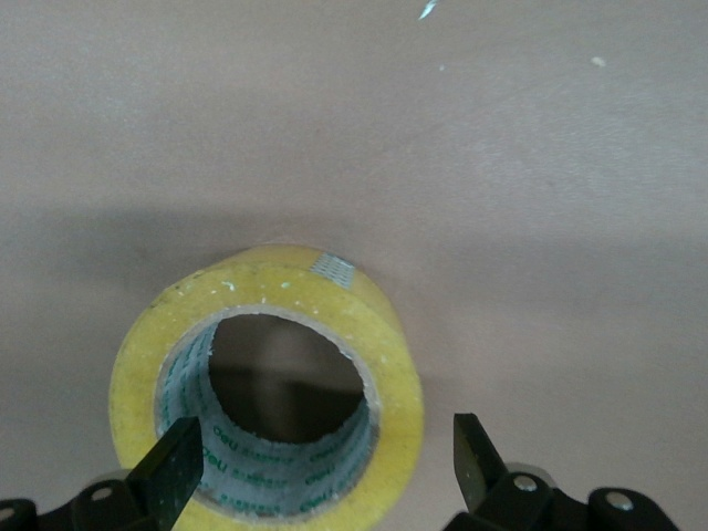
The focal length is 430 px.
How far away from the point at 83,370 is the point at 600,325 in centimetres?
22.1

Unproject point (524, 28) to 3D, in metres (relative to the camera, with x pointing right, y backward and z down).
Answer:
(0.062, -0.157, -0.088)

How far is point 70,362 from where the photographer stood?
0.608 ft

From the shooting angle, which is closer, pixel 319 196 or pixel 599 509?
pixel 599 509

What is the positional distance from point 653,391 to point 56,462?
26.1 centimetres

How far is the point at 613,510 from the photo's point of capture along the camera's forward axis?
0.092m

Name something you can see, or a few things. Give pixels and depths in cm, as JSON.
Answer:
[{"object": "tape", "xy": [276, 290], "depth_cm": 13.8}]

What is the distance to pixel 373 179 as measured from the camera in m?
0.167

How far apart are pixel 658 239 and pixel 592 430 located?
0.084 meters

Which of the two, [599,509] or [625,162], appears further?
[625,162]

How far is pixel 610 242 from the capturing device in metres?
0.169

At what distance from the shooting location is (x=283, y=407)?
0.188m

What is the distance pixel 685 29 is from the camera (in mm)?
156

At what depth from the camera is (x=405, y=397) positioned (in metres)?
0.142

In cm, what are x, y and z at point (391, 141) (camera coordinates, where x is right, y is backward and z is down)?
(1.3, -16.4, -4.8)

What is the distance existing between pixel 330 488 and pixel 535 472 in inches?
3.17

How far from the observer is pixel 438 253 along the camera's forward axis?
0.561 feet

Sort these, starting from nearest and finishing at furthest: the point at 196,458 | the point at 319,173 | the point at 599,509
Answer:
the point at 599,509 < the point at 196,458 < the point at 319,173
